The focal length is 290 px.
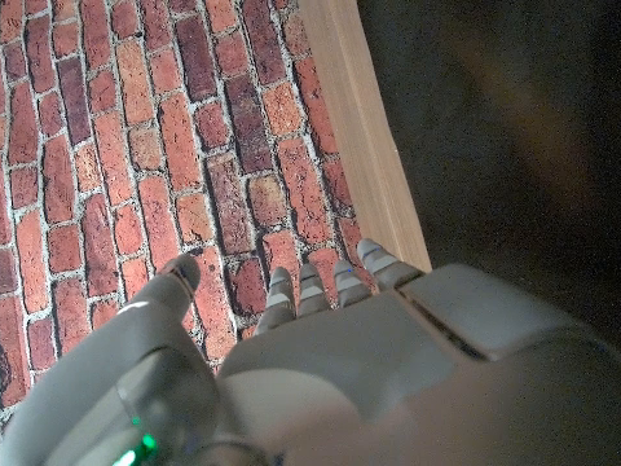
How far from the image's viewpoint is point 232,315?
1.566 feet

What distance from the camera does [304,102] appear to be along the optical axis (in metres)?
0.543

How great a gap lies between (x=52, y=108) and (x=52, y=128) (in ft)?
0.142

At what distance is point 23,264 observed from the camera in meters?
0.485

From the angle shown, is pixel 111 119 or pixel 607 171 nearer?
pixel 607 171

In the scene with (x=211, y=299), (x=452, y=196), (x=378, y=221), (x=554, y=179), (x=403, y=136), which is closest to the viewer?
(x=554, y=179)

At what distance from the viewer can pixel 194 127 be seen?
0.535m

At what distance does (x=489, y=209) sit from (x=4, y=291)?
0.763 metres

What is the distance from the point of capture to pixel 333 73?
17.03 inches

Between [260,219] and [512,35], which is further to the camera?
[260,219]

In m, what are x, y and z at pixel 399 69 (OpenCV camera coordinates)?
(0.057, -0.100, 0.206)

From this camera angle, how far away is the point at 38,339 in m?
0.464

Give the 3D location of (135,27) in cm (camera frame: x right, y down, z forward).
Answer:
(-37.6, -40.3, 57.7)

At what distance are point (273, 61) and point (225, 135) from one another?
6.35 inches

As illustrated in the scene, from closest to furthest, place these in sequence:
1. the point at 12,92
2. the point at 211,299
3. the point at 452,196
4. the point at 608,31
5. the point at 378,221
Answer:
the point at 608,31 < the point at 452,196 < the point at 378,221 < the point at 211,299 < the point at 12,92

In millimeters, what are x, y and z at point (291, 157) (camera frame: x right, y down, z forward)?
(-38, -126, 528)

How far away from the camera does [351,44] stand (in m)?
0.335

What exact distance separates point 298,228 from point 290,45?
32.7 cm

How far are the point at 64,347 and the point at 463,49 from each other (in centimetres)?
66.6

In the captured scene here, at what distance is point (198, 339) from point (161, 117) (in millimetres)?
399

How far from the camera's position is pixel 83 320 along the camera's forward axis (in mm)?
475

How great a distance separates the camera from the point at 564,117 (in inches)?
4.71

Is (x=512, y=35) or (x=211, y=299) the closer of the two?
(x=512, y=35)
